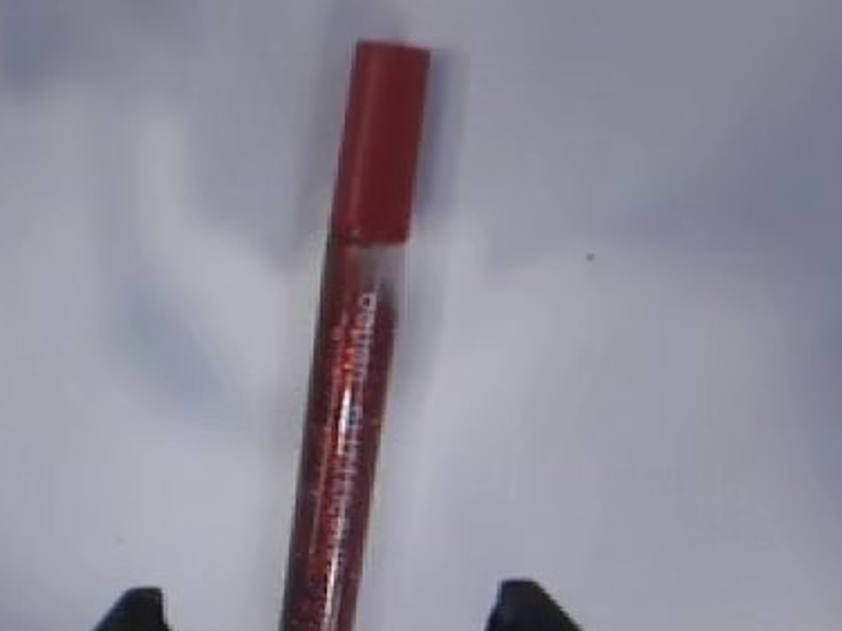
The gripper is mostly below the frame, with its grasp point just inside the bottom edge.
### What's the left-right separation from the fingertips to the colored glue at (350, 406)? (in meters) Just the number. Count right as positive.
+0.007

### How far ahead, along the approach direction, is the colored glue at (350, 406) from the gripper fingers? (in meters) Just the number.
0.076

